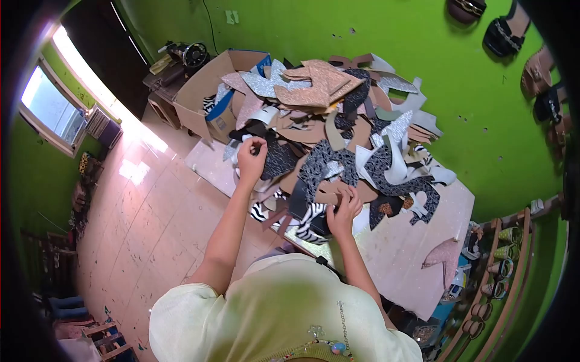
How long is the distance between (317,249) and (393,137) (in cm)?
41.1

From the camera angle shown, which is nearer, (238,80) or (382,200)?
(238,80)

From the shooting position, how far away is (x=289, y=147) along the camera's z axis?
0.535 metres

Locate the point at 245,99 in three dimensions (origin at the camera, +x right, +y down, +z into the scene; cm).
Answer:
(-16.6, -26.9, 57.2)

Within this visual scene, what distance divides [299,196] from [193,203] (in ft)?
3.841

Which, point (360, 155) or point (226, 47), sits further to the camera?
point (226, 47)

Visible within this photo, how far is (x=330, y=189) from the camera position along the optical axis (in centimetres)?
53.6

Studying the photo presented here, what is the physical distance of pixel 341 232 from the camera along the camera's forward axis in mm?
444

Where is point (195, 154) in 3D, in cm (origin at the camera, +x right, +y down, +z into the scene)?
(-39.7, -9.8, 66.5)

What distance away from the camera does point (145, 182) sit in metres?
1.393

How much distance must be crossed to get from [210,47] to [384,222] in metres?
1.367

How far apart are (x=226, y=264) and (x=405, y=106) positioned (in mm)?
711

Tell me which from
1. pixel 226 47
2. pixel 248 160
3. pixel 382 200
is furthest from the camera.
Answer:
pixel 226 47

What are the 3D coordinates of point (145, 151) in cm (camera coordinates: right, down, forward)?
(-166.4, -31.2, 156.2)

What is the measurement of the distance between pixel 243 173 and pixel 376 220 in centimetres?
45.3

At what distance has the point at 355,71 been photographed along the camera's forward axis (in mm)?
520

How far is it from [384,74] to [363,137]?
0.808ft

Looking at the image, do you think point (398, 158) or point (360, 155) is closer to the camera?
point (398, 158)

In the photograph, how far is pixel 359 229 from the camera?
572 mm

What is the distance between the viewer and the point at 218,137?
24.06 inches

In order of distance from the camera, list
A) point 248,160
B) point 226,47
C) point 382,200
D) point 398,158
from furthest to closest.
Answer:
1. point 226,47
2. point 382,200
3. point 398,158
4. point 248,160

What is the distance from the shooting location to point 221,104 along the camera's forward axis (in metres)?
0.517

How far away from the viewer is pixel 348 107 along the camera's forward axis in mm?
511
